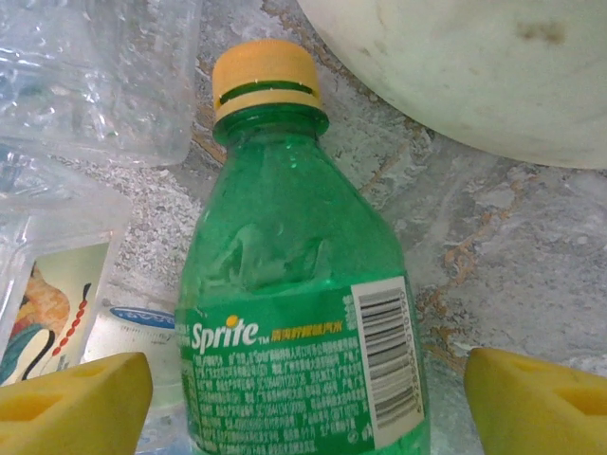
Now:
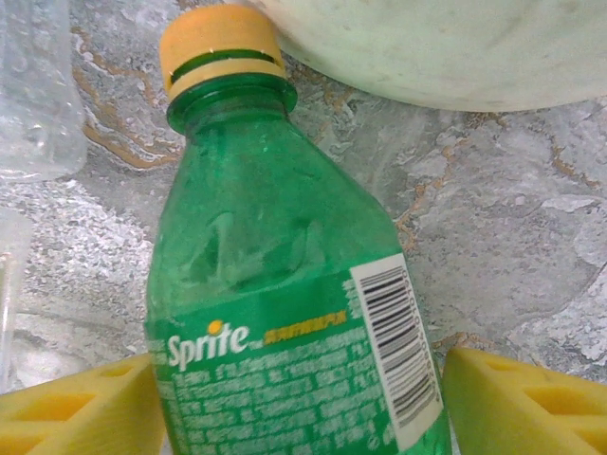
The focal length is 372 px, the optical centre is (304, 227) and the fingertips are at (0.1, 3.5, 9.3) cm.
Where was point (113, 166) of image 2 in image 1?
[203, 161]
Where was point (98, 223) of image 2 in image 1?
[183, 211]
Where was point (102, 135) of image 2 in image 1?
[198, 133]
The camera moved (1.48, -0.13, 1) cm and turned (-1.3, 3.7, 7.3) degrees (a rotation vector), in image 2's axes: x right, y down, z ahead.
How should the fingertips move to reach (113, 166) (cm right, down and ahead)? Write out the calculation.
Same point in image 1: (203, 161)
Lens distortion: small
With the camera's turn undone = (203, 161) rotated by (1.3, -3.7, -7.3) degrees = (168, 166)
Shift in x = 168 − 113 = 55 px
Pixels from centre = 168 − 304 = -136 px
Depth = (focal length × move right − pixels from centre × move ahead) ÷ shift = (372 × 1.48 − (-136) × 1) ÷ 55 = (550.56 − (-136)) ÷ 55 = 686.56 ÷ 55 = 12.5 cm
Right of the camera = (x − centre x) × depth ÷ focal length = (113 − 304) × 12.5 ÷ 372 = -6.4 cm
Down from the camera = (y − centre y) × depth ÷ focal length = (166 − 227) × 12.5 ÷ 372 = -2.0 cm
Offset = (right, down, depth) − fingertips = (-6.4, -2.0, 12.5) − (0.1, 3.5, 9.3) = (-6.5, -5.5, 3.2) cm
Between the fingers? no
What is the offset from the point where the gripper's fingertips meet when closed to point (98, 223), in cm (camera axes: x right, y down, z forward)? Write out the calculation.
Same point in image 1: (183, 211)
Lens distortion: small
With the camera's turn undone = (183, 211) rotated by (1.3, -3.7, -7.3) degrees = (154, 220)
Shift in x = 154 − 98 = 56 px
Pixels from centre = 154 − 304 = -150 px
Depth = (focal length × move right − pixels from centre × move ahead) ÷ shift = (372 × 1.48 − (-150) × 1) ÷ 56 = (550.56 − (-150)) ÷ 56 = 700.56 ÷ 56 = 12.5 cm
Right of the camera = (x − centre x) × depth ÷ focal length = (98 − 304) × 12.5 ÷ 372 = -6.9 cm
Down from the camera = (y − centre y) × depth ÷ focal length = (223 − 227) × 12.5 ÷ 372 = -0.1 cm
Offset = (right, down, depth) − fingertips = (-6.9, -0.1, 12.5) − (0.1, 3.5, 9.3) = (-7.0, -3.6, 3.2) cm
Between the fingers? no
